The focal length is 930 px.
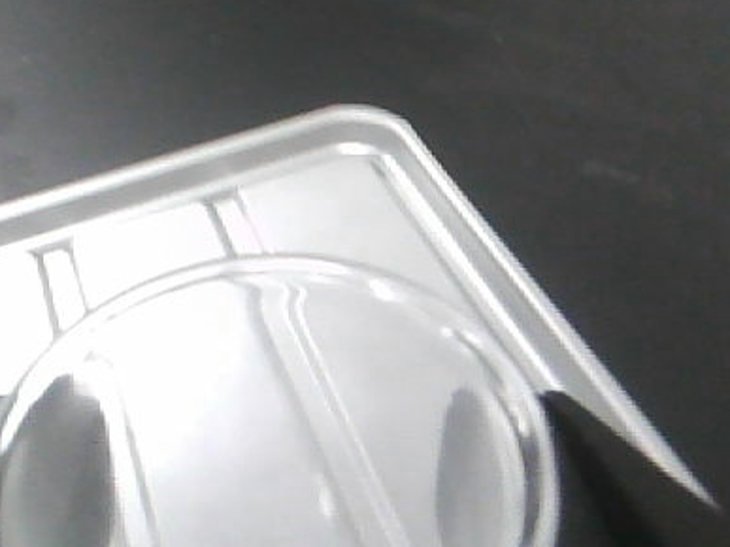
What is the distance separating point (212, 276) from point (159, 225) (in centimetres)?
11.3

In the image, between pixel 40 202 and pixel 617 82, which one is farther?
pixel 617 82

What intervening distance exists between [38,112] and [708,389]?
0.199 meters

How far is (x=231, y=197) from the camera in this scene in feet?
0.801

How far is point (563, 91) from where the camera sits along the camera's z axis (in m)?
0.281

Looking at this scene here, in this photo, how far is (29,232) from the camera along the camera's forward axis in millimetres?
234

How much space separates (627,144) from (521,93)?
0.035 meters

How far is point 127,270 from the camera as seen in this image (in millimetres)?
227

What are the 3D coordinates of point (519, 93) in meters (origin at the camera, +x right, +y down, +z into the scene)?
(0.046, -0.054, 0.281)

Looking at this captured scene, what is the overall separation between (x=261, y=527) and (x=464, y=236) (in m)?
0.088

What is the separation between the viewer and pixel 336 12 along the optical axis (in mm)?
313

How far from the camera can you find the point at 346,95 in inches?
11.07

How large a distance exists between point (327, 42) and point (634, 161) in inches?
4.12

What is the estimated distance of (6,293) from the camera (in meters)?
0.221

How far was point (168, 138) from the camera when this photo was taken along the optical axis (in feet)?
0.876

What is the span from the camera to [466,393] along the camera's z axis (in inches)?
4.49

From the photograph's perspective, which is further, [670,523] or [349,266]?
[349,266]

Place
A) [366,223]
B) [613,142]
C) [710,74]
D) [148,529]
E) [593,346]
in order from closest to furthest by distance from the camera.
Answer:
[148,529] < [593,346] < [366,223] < [613,142] < [710,74]

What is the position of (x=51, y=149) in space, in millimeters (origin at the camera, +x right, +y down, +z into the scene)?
(-91, -36, 263)

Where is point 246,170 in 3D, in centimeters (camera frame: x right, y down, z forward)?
(-3.2, -2.8, 25.0)

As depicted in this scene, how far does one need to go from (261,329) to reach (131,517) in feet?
0.164

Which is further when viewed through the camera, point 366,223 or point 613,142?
point 613,142

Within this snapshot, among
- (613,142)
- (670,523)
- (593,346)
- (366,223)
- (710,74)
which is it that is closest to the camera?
(670,523)
